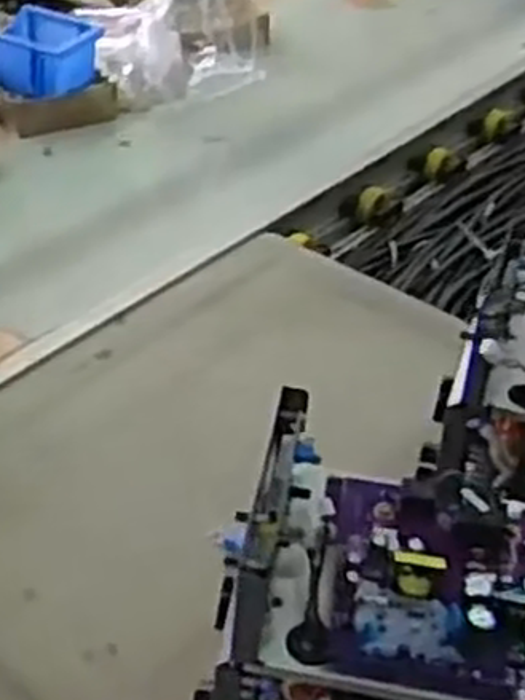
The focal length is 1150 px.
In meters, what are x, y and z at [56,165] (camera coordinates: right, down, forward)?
(-0.234, -0.211, 1.281)

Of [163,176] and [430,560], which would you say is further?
[163,176]

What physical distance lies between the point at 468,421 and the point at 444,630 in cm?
23.6

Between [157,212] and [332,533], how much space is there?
2.472 ft

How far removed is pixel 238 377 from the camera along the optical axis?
2.870 feet

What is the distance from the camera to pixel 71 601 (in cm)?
77.2

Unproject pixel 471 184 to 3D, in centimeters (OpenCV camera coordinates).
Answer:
(24.8, -19.9, 137.4)

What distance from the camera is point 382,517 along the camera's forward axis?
0.65 m

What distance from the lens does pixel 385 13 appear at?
1.77 metres

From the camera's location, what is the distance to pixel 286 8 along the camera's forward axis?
6.045 ft

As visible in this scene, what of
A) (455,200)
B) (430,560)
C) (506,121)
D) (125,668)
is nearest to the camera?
(430,560)

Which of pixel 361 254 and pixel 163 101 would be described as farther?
pixel 163 101

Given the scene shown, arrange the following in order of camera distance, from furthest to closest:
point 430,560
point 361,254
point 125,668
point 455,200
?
point 455,200
point 361,254
point 125,668
point 430,560

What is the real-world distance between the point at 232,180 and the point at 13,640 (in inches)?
29.72

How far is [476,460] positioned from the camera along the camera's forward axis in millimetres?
840

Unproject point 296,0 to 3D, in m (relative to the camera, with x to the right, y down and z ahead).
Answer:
(0.054, -0.567, 1.835)

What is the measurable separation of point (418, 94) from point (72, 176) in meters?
0.60

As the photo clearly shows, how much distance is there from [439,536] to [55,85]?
85.0cm

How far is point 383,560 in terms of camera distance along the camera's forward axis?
0.61 meters

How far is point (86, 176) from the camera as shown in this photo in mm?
1299

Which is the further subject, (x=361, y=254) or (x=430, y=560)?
(x=361, y=254)

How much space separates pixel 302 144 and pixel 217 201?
9.52 inches

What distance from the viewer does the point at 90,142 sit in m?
1.33
